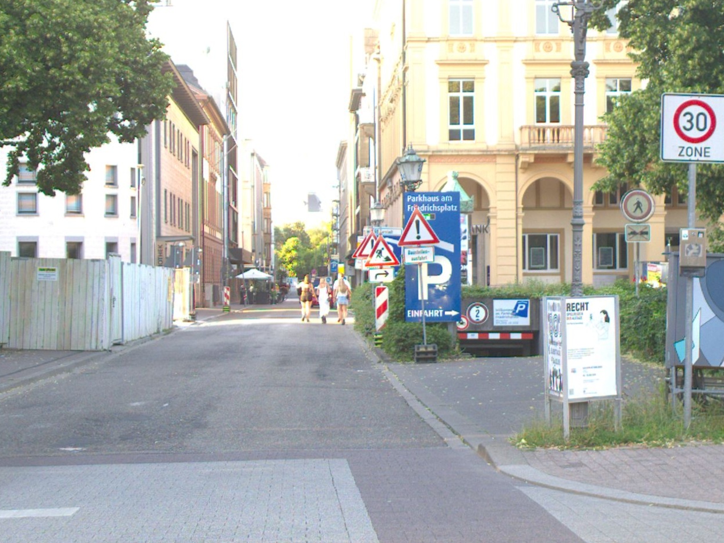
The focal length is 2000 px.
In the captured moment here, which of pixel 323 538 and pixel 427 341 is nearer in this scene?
pixel 323 538

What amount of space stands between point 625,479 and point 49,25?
26381 mm

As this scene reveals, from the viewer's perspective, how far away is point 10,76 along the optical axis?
37951mm

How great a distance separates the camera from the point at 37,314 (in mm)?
43886

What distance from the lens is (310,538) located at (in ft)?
37.1

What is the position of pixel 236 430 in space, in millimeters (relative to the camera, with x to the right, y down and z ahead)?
(-1306, 1648, 20793)

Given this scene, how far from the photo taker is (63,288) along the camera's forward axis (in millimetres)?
43904

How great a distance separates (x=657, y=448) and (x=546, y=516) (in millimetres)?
4380

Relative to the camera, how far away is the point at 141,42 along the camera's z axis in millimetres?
40406

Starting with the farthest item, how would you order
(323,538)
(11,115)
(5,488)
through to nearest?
1. (11,115)
2. (5,488)
3. (323,538)

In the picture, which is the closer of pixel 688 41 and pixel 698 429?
pixel 698 429

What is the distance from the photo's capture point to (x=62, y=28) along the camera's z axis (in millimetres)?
38720

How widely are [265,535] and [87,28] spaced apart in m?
28.3

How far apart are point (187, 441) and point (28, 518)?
675cm

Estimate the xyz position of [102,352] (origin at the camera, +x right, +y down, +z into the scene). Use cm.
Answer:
(-542, 168, 4166)

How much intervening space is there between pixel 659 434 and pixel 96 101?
3146 cm

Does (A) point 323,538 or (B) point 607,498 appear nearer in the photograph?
(A) point 323,538

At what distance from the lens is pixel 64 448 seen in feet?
62.1

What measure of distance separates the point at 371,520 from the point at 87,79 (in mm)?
27005

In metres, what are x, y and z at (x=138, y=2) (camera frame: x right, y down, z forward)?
(-4.84, -5.77, 43.12)

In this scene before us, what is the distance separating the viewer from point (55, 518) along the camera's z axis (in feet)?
41.3

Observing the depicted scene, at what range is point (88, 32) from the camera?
3856 cm

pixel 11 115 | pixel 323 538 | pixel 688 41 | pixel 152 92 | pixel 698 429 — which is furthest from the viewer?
pixel 688 41
